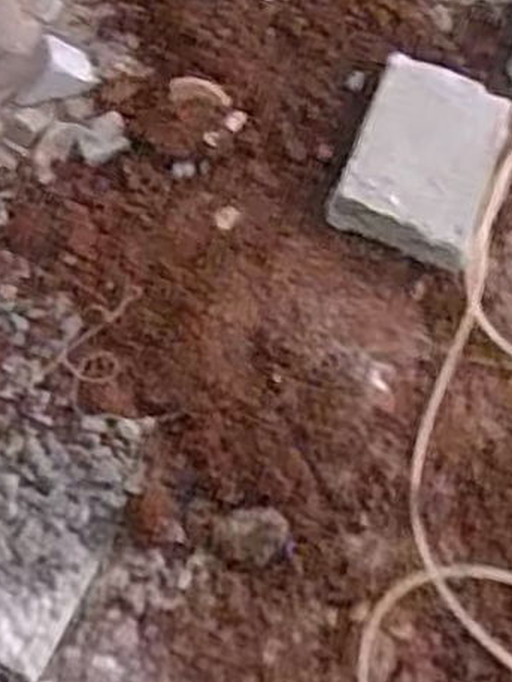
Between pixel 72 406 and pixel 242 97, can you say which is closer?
pixel 72 406

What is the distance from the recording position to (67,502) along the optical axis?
1.343 meters

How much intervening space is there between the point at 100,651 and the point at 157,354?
37.7 centimetres

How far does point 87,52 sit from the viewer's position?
5.224 feet

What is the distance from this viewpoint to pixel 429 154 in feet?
4.981

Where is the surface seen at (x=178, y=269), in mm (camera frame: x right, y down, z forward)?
(-113, -104, 1478)

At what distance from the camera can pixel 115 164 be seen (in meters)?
1.511

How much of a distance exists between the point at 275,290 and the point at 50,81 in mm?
488

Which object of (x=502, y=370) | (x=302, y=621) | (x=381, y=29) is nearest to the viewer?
(x=302, y=621)

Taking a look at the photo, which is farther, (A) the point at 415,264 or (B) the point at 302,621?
(A) the point at 415,264

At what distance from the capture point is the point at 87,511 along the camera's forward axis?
134.7cm

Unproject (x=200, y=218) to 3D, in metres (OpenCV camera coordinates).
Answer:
(-0.083, -0.183, 1.516)

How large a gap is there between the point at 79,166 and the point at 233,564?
61.0cm

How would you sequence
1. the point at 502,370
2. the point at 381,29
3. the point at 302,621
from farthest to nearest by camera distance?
the point at 381,29 > the point at 502,370 > the point at 302,621

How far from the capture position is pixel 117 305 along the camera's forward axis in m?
1.428

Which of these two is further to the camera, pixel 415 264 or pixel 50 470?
pixel 415 264

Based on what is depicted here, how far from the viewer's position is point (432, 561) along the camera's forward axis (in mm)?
1384

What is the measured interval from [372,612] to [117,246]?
584mm

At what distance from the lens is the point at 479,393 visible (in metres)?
1.489

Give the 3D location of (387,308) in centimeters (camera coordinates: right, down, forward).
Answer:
(18.7, -5.1, 150.7)

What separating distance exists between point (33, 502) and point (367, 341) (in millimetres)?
513

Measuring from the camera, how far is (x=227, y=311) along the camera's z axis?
4.827 feet

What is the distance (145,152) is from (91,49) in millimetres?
224
